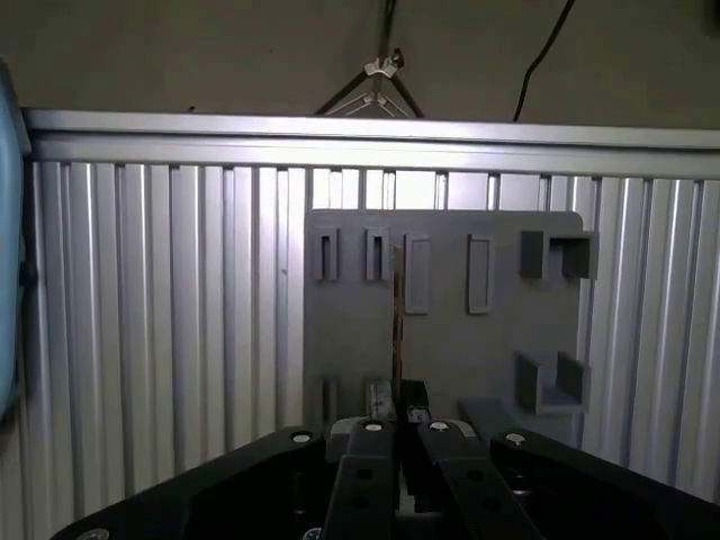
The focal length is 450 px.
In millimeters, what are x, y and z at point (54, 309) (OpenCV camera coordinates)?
(-230, 26, 331)

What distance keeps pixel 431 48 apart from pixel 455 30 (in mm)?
71

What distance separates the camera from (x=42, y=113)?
0.319 metres

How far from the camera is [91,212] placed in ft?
1.071

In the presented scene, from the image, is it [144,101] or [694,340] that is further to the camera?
[144,101]

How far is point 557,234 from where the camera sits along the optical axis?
0.295 meters

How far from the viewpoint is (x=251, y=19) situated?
1030mm

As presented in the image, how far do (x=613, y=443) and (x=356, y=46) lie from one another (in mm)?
981

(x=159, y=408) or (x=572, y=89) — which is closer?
(x=159, y=408)

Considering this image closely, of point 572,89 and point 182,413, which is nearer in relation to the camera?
point 182,413

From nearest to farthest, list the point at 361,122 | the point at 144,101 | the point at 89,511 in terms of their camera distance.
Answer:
the point at 361,122, the point at 89,511, the point at 144,101

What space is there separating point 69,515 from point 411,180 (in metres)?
0.374

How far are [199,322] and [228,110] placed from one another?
0.841 m

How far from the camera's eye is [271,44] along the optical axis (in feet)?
3.390

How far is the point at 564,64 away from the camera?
1056 millimetres

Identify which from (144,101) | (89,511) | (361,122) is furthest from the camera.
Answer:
(144,101)

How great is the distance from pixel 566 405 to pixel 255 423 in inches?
9.02

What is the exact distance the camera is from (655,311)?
0.345 metres

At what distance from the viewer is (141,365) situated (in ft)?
1.105

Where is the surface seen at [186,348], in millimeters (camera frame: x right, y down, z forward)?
(-133, 56, 338)

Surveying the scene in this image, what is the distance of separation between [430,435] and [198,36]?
1.163m

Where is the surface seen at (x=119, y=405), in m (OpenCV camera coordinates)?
(-0.185, 0.101, 0.339)

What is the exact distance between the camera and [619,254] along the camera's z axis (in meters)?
0.341
